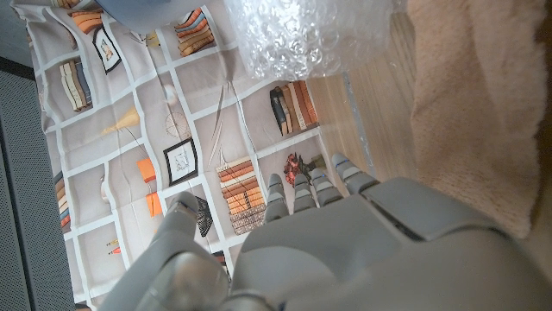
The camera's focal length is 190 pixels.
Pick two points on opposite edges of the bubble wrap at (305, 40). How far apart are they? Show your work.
True size ≈ 10.4 cm
Opposite edges: (237, 40), (387, 40)
Size in the image = 387 − 237 = 150 px
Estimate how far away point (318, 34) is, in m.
0.11
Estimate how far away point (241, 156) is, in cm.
55.2
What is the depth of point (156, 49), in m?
0.57
